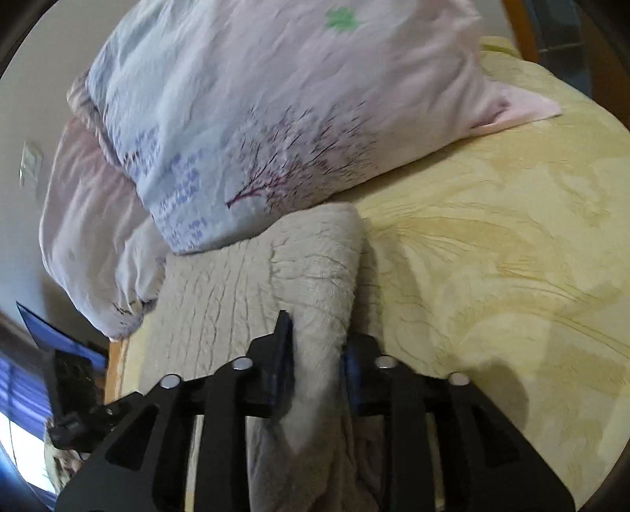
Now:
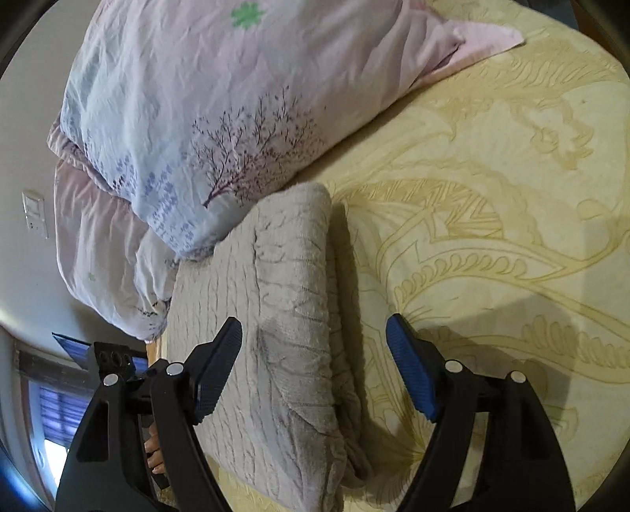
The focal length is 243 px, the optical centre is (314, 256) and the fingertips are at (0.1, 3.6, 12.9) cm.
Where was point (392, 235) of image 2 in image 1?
[443, 269]
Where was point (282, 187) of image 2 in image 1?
[314, 205]
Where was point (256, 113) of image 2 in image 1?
[324, 118]
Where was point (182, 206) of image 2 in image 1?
[200, 200]
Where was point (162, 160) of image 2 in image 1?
[196, 141]
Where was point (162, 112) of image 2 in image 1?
[217, 88]
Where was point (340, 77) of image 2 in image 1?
[413, 109]
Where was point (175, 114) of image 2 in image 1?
[231, 94]
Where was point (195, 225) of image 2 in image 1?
[207, 225]
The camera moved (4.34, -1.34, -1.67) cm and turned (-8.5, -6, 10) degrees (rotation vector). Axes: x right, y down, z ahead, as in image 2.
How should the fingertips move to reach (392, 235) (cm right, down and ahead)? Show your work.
In image 1: (443, 269)
Lens distortion: too large to triangulate
Depth ≈ 13.6 cm
Right of the camera = (x - centre x) × depth / focal length = (392 - 314) × 13.6 / 243 = 4.4 cm
Down from the camera = (y - centre y) × depth / focal length = (235 - 256) × 13.6 / 243 = -1.2 cm
From the fingertips = (right, down, depth) - fingertips = (4.4, -1.2, 13.6) - (0.1, 3.6, 12.9) = (4.3, -4.8, 0.7) cm
Would the fingertips close on that exact spot? no
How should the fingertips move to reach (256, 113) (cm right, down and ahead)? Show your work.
In image 1: (324, 118)
Lens distortion: too large to triangulate
Depth ≈ 14.7 cm
Right of the camera ≈ -4.1 cm
Down from the camera ≈ -10.1 cm
From the fingertips = (right, down, depth) - fingertips = (-4.1, -10.1, 14.7) - (0.1, 3.6, 12.9) = (-4.2, -13.7, 1.8) cm
Would the fingertips close on that exact spot? no
